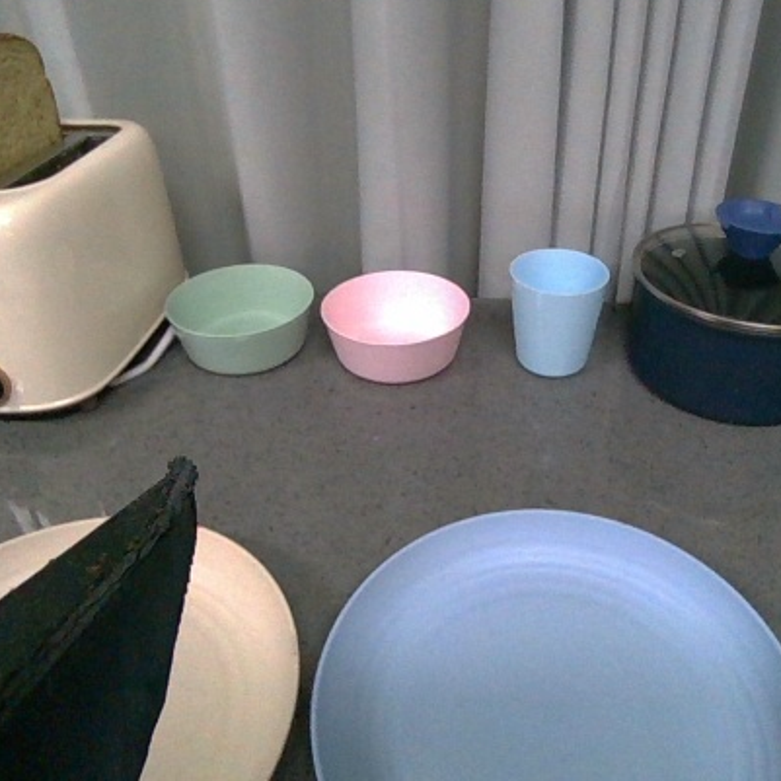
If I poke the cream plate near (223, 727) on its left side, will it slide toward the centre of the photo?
Yes
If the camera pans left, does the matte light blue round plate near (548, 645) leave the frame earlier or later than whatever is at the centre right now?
Earlier
